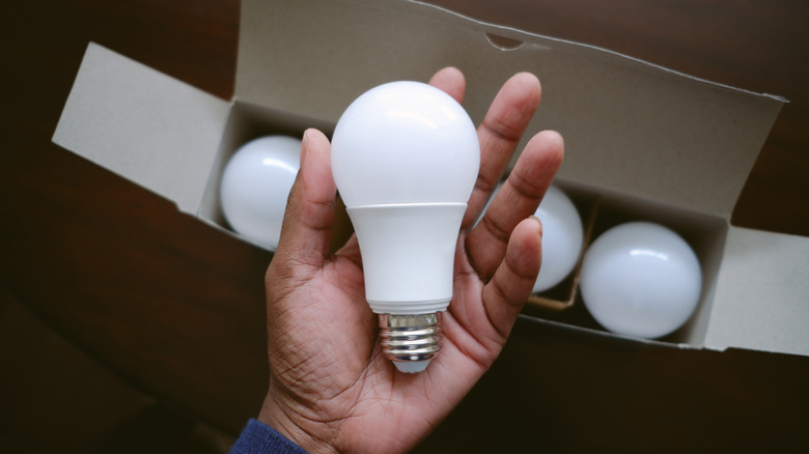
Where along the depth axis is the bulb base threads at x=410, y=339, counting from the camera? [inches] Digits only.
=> 10.2
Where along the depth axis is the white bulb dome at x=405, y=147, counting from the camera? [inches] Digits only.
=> 9.4
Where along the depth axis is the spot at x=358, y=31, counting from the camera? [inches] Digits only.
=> 12.0
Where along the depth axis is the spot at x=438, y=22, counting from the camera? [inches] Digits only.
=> 11.7
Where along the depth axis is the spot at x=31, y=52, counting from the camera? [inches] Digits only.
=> 14.4
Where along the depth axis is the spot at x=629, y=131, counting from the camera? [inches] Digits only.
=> 12.1
